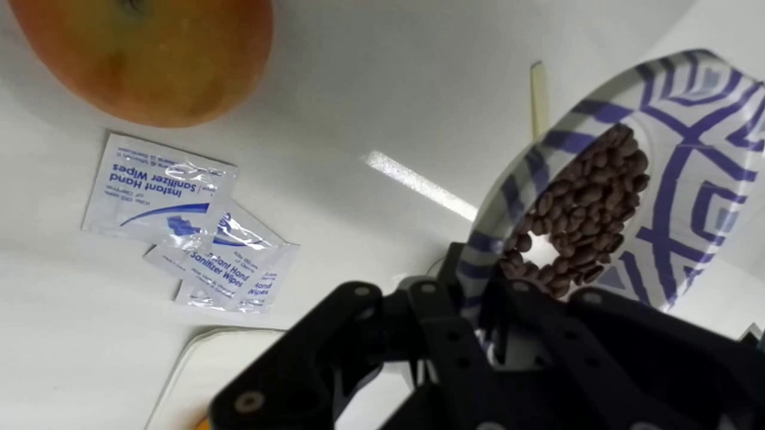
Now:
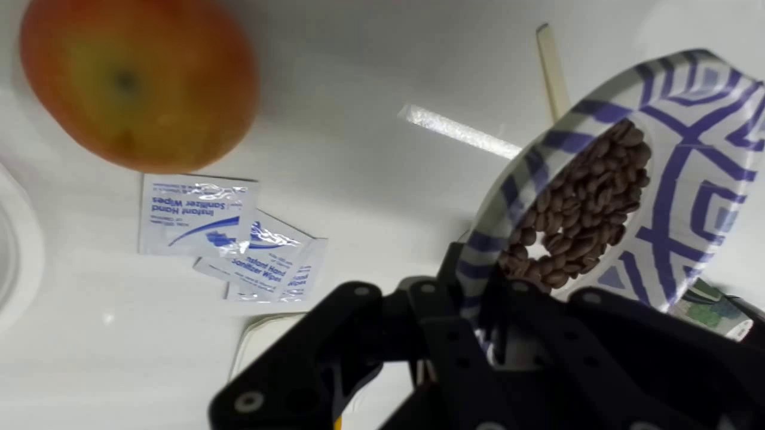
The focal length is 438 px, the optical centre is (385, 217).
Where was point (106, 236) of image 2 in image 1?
[45, 201]
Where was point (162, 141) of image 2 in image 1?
[159, 73]
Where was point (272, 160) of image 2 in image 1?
[257, 145]
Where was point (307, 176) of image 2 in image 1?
[291, 170]
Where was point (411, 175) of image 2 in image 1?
[396, 188]
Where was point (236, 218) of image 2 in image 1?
[206, 205]
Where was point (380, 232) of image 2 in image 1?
[355, 246]
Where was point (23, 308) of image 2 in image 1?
out of view
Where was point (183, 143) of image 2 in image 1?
[183, 81]
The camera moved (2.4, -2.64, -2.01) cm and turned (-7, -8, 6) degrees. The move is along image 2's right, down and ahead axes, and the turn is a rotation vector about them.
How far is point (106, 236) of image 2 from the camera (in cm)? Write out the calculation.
Same point in image 1: (45, 201)
Lens distortion: small
With the camera's turn undone = (45, 201) rotated by (7, 8, -6) degrees = (130, 181)
Shift in y = 181 - 236 = -55 px
Pixels from centre = 181 - 217 = -36 px
Depth = (focal length * move down - pixels from centre * move ahead) / shift = (438 * (-2.64) - (-36) * (-2.01)) / (-55) = (-1156.32 - 72.36) / (-55) = -1228.68 / (-55) = 22.3 cm
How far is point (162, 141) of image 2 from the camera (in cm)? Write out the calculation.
Same point in image 1: (159, 73)
Lens distortion: small
With the camera's turn undone = (159, 73) rotated by (7, 8, -6) degrees = (208, 44)
Shift in y = 44 - 141 = -97 px
Pixels from centre = 44 - 217 = -173 px
Depth = (focal length * move down - pixels from centre * move ahead) / shift = (438 * (-2.64) - (-173) * (-2.01)) / (-97) = (-1156.32 - 347.73) / (-97) = -1504.05 / (-97) = 15.5 cm
